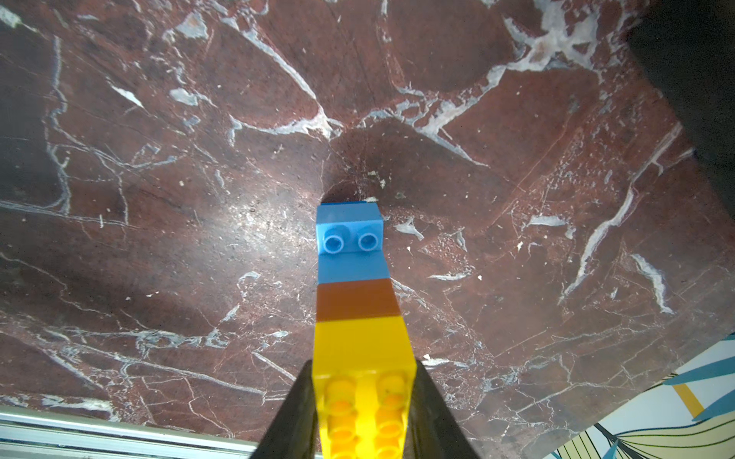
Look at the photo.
does the gripper's pointing line pass within 20 mm of the top blue square brick
No.
In gripper-forward terms, how far away is the top blue square brick from the tips in mm?
45 mm.
